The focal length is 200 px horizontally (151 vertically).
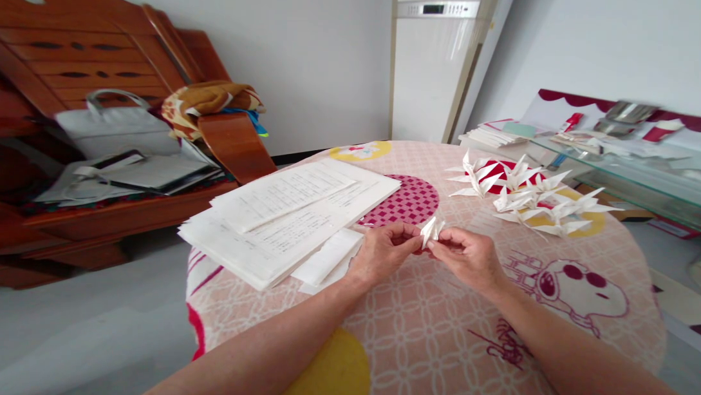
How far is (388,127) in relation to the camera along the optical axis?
1.43 meters

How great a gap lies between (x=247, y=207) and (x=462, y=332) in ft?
1.54

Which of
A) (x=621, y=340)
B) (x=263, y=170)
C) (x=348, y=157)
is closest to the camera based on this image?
(x=621, y=340)

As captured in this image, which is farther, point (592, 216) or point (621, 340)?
point (592, 216)

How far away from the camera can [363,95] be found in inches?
48.32

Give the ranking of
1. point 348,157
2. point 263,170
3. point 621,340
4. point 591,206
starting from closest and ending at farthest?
point 621,340 < point 591,206 < point 348,157 < point 263,170

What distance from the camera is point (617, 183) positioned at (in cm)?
71.4

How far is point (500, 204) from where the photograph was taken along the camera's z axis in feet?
1.24

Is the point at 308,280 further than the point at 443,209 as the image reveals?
No

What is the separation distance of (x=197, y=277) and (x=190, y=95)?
848 millimetres

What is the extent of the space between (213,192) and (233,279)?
2.154ft

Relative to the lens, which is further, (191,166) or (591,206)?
(191,166)

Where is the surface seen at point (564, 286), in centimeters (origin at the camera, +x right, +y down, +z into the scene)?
(33.0, 18.4, 23.5)

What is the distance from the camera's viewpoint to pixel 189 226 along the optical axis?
459mm

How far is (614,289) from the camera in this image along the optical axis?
0.21 meters

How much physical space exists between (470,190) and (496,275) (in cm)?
30.9

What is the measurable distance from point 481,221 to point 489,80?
1.36 meters

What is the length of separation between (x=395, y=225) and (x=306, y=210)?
227 mm

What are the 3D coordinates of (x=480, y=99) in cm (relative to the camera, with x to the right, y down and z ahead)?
(82.1, -82.5, 117.6)

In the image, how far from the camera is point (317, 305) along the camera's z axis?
23.5 cm

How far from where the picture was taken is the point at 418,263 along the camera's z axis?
311 millimetres

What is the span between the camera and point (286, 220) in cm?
42.5

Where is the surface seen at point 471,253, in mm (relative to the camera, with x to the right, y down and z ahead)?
(147, 91, 215)
